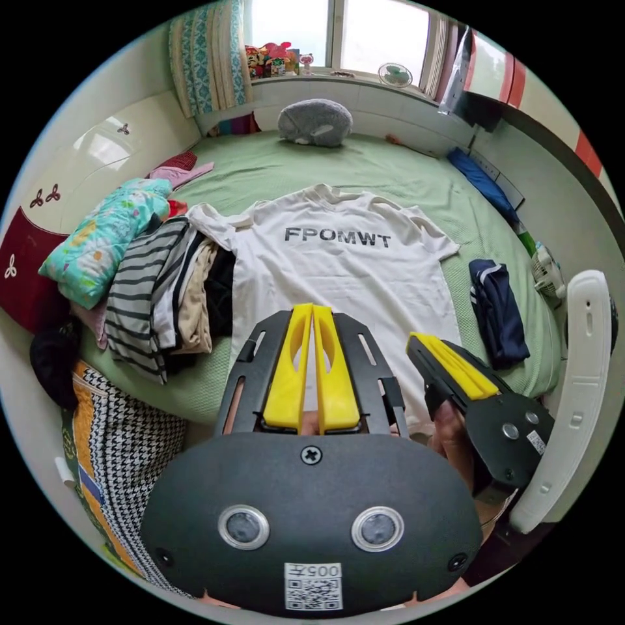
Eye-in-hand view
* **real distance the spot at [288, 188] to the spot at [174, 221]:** 0.40 metres
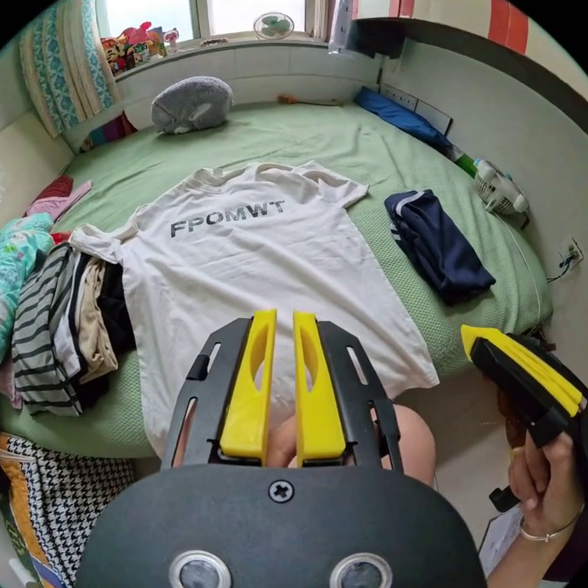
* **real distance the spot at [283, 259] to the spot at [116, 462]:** 0.85 metres
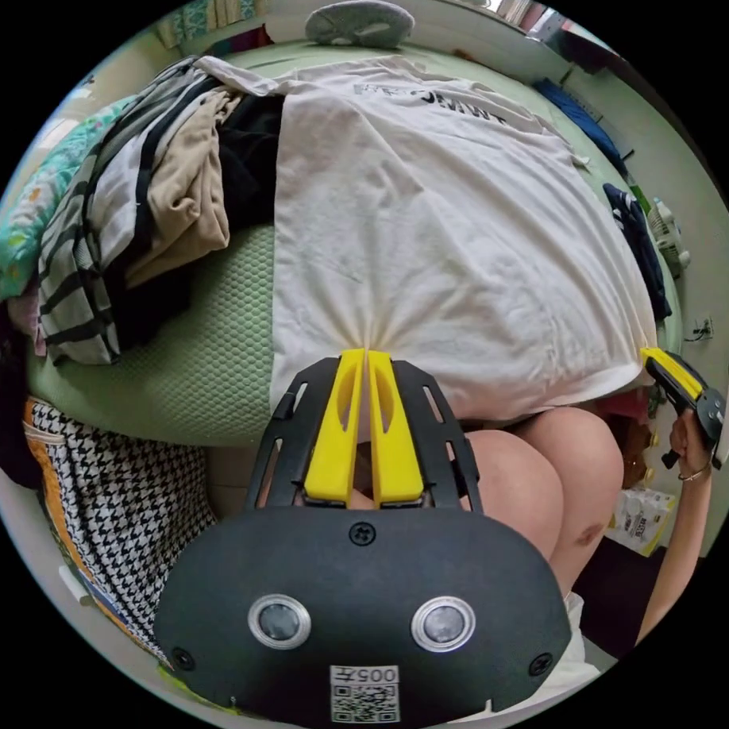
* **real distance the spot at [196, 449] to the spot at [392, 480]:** 0.65 metres
